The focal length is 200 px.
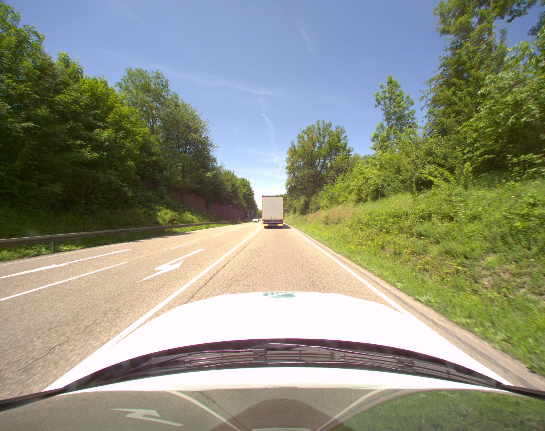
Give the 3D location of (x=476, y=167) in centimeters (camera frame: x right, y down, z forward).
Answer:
(769, -176, 781)

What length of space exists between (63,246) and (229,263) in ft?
31.4

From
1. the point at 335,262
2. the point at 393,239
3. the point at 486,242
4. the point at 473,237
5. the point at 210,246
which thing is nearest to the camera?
the point at 486,242

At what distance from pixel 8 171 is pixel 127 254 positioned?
7.82 m

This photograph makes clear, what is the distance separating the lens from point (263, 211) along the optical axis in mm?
23559

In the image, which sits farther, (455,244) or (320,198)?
(320,198)

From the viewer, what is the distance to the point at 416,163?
10541 millimetres

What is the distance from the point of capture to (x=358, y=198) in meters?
17.0

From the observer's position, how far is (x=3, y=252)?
841cm

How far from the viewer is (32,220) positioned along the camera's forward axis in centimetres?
1053

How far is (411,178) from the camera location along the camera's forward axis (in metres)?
10.6

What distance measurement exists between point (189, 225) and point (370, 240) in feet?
66.5

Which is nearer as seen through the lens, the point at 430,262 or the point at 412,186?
the point at 430,262

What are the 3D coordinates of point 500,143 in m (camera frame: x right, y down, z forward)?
(7.10, -2.22, 6.47)

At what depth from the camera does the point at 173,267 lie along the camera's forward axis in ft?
20.1

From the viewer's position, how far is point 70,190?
13.3m

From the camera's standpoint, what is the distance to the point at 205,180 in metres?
37.4

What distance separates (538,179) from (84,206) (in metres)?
21.8

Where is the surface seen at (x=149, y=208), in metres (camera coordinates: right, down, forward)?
(-13.52, -0.61, 21.77)

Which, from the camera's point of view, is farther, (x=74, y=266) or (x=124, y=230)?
(x=124, y=230)

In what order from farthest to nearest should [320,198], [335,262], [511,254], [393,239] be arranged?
[320,198] → [393,239] → [335,262] → [511,254]

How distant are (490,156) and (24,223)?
2003 centimetres

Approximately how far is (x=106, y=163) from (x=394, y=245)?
17.8 meters
